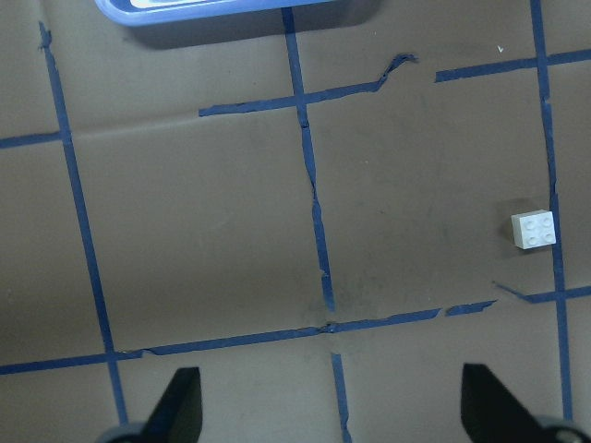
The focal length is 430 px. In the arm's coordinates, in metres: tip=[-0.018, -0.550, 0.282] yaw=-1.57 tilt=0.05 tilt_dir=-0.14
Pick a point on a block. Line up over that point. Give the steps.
Block: at (532, 226)
Where the gripper would land: (308, 259)
Gap right in the picture: about 0.216 m
Gap up in the picture: about 0.031 m
Picture right, in the arm's axes = (cos(yaw), sin(yaw)) = (cos(-1.57), sin(-1.57)) = (0.001, -1.000)
Picture up, in the arm's axes = (-sin(yaw), cos(yaw)) = (1.000, 0.001)
Move = gap right * picture right + gap up * picture up = 0.216 * (0.001, -1.000) + 0.031 * (1.000, 0.001) = (0.031, -0.216) m
New position = tip + move = (-0.018, -0.550) + (0.031, -0.216) = (0.013, -0.766) m
Distance to move = sqrt(0.031^2 + (-0.216)^2) = 0.218 m
Already lined up (within 0.02 m)? 0.218 >= 0.02, so no
